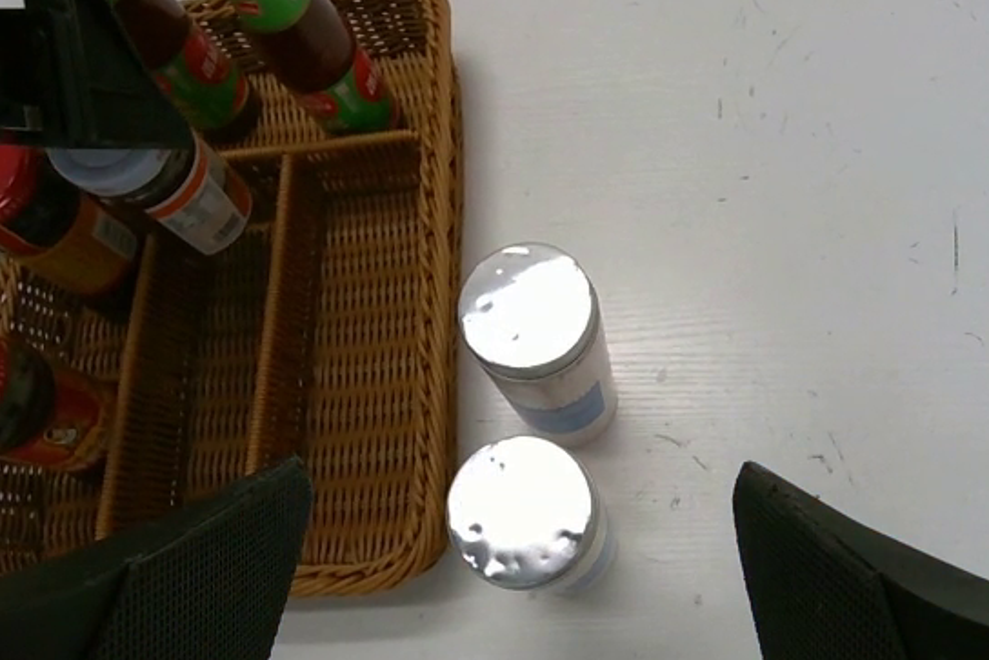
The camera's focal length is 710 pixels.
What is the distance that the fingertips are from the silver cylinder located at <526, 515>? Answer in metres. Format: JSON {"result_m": 0.120}
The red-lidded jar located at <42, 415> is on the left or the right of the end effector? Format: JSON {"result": "left"}
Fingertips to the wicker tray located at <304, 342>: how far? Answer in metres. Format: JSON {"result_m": 0.339}
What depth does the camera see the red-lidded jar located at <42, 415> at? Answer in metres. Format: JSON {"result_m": 0.361}
